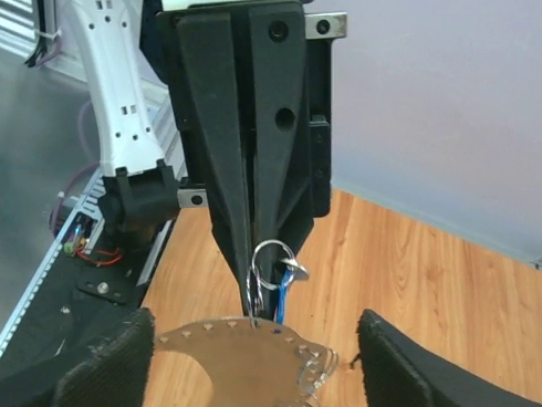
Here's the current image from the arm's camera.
The blue key at [284, 289] lies ahead of the gripper tips, along the gripper axis, by 3.2 cm.
The lateral move that lines the hand up with the blue key at [284, 289] is 1.0 cm to the right.
